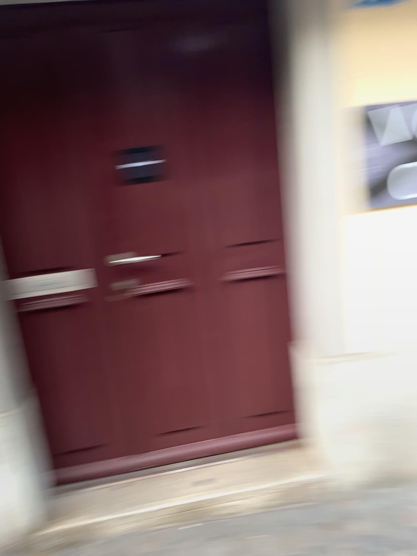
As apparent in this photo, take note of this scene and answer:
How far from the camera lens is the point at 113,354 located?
1986 millimetres

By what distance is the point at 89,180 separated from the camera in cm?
182

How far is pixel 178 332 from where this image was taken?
2021 millimetres

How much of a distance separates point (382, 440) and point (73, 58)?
1.99 metres

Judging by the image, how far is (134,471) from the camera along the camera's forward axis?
2076 millimetres

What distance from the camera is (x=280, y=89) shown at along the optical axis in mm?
1760

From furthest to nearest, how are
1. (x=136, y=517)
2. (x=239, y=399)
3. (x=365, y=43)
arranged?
1. (x=239, y=399)
2. (x=136, y=517)
3. (x=365, y=43)

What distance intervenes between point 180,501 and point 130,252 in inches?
41.3

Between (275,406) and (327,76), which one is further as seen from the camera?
(275,406)

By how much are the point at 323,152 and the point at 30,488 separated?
1761 millimetres

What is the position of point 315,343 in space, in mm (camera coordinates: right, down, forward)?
(431, 273, 1893)

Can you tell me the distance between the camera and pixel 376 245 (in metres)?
1.86

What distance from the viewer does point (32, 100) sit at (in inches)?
68.0

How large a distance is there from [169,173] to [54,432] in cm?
121

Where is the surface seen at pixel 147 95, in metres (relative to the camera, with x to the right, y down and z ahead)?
(-0.24, -0.70, 1.80)

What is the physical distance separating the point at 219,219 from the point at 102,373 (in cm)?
83

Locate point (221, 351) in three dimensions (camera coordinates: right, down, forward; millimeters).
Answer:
(55, 338, 2076)

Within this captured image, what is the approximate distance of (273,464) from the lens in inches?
79.4

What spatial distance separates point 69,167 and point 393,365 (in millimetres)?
1544

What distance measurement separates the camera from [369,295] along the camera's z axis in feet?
6.22

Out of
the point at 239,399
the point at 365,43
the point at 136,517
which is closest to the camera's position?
the point at 365,43

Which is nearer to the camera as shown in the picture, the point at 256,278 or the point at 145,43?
the point at 145,43

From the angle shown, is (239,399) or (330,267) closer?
(330,267)
